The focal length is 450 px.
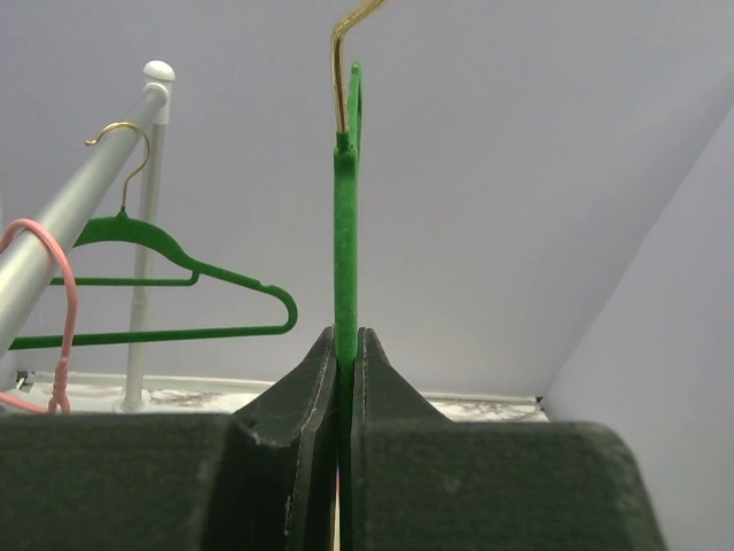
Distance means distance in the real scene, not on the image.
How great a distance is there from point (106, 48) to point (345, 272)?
0.66m

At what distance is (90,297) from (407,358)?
636 mm

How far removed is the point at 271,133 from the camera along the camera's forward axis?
69.4 centimetres

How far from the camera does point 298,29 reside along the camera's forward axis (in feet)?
2.06

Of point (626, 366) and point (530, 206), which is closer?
point (530, 206)

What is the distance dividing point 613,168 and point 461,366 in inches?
21.11

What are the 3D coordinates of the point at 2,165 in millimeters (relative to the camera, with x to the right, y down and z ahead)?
(-518, -162, 627)

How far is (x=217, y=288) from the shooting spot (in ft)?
2.66

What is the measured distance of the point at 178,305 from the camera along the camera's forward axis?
810 millimetres

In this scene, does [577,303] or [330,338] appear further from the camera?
[577,303]

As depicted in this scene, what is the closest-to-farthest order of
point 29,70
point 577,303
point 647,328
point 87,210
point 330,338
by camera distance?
point 330,338 → point 87,210 → point 29,70 → point 647,328 → point 577,303

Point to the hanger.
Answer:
(345, 230)

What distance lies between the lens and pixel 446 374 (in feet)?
3.52

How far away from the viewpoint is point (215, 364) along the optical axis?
89.7cm

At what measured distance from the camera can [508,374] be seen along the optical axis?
1.13 metres

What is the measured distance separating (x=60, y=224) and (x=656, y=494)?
3.630 feet

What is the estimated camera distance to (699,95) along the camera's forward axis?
0.84 m

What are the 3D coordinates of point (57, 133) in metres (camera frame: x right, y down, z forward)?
(-0.439, -0.207, 0.624)
